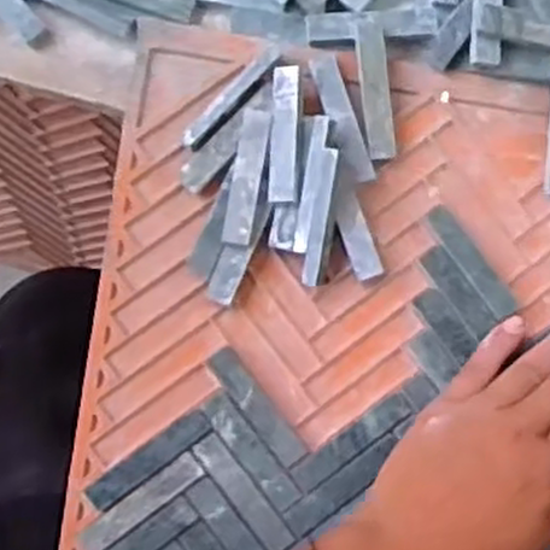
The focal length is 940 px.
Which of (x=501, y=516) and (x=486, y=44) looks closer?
(x=501, y=516)

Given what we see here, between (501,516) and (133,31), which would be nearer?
(501,516)

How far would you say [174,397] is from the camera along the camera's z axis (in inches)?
17.34

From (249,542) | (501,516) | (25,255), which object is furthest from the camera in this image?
(25,255)

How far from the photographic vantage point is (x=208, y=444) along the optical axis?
0.432 meters

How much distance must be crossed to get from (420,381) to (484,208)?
9.0 centimetres

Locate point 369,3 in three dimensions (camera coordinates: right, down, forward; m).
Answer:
(0.046, -0.130, 0.463)

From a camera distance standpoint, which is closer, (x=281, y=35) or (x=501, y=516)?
(x=501, y=516)

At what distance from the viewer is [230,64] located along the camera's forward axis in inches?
17.91

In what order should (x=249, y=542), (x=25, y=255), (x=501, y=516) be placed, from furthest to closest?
(x=25, y=255), (x=249, y=542), (x=501, y=516)

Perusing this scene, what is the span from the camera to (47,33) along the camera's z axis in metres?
0.462

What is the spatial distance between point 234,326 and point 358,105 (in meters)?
0.120

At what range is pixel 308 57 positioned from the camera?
0.454 m

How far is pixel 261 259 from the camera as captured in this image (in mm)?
450

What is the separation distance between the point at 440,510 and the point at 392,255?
0.131 meters

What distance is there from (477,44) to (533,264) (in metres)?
0.108

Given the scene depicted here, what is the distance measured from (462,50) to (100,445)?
253 mm

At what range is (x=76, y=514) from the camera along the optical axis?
1.400 feet

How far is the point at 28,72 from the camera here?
0.468 meters

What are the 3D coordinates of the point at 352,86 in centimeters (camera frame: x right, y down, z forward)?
(3.8, -8.9, 45.5)

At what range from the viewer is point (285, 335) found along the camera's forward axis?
44.4 cm

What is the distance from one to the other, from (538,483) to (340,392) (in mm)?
104

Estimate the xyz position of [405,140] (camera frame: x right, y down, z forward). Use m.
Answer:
(0.064, -0.065, 0.458)
